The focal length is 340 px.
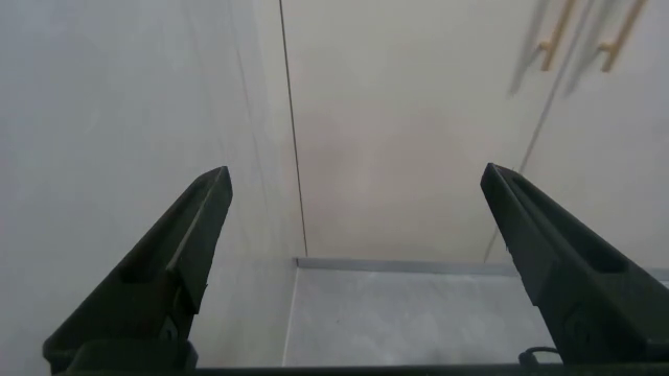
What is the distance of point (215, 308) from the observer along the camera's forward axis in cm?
32.9

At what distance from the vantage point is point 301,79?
1.644 ft

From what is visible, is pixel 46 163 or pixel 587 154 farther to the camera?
pixel 587 154

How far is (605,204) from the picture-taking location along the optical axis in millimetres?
632

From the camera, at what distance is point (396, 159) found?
58.6 centimetres

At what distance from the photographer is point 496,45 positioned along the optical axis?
0.46m

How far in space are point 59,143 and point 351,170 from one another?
0.48m

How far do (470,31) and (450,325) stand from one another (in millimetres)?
594

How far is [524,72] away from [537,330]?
0.57 metres

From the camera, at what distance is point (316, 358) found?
678 millimetres

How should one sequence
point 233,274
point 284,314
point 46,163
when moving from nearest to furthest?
point 46,163 → point 233,274 → point 284,314

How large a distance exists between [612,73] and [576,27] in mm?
97

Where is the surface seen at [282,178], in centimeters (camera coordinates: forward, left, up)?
(61.5, 9.2, 2.5)

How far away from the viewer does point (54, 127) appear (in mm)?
143

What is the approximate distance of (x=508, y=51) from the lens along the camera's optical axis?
0.47 meters

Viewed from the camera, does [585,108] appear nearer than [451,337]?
Yes

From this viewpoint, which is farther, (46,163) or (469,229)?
(469,229)

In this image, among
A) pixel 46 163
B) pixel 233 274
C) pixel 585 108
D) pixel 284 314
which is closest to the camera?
pixel 46 163

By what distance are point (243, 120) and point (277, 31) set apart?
0.15 metres

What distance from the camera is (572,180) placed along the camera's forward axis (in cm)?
60.1

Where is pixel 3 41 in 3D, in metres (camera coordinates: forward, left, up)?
(0.124, 0.122, 0.056)

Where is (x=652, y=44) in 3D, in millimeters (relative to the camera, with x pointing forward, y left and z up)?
(452, -432, 200)

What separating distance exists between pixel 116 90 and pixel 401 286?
29.71 inches
